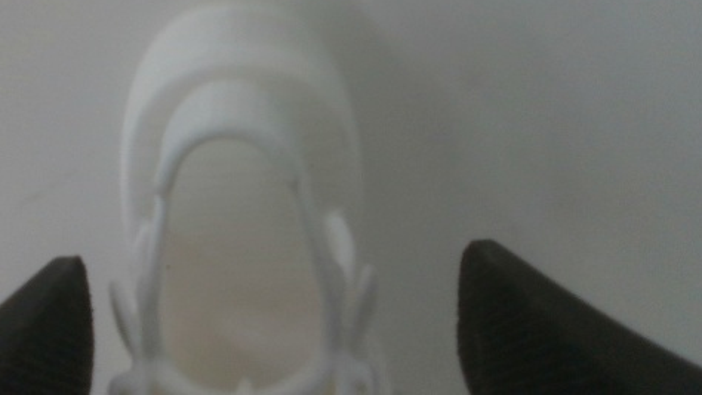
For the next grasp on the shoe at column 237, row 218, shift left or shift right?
left
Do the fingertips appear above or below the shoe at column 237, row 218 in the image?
below
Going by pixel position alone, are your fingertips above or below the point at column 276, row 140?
below
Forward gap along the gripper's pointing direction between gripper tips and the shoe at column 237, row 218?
4.6 centimetres
